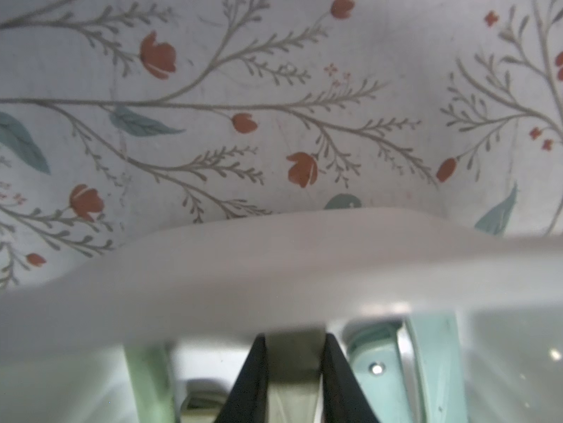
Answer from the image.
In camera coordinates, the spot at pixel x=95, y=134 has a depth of three inches.
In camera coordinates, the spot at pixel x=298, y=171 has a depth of three inches.
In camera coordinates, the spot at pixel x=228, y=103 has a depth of three inches.
